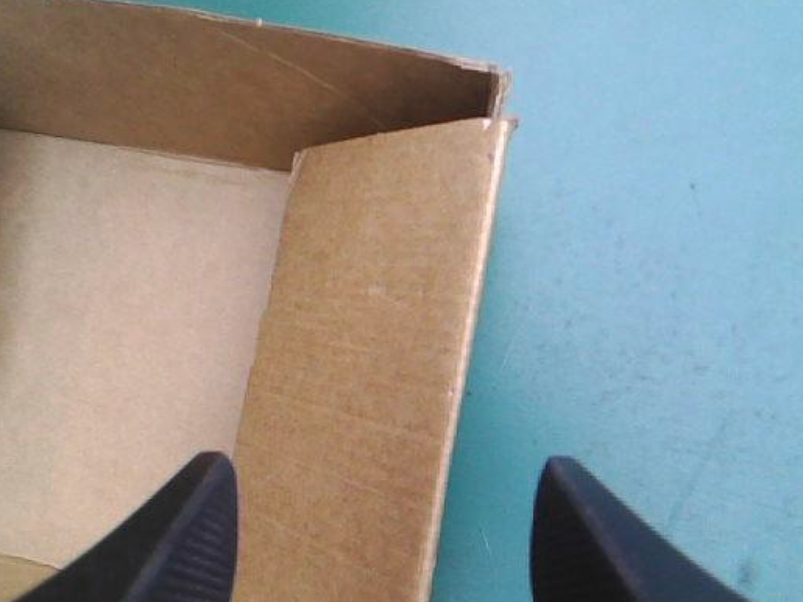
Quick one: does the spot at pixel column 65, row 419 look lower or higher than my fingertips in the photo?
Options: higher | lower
higher

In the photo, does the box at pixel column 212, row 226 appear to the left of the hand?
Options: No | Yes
Yes

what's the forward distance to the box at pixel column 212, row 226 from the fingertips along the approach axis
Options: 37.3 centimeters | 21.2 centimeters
21.2 centimeters

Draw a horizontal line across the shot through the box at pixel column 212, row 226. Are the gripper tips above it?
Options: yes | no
no

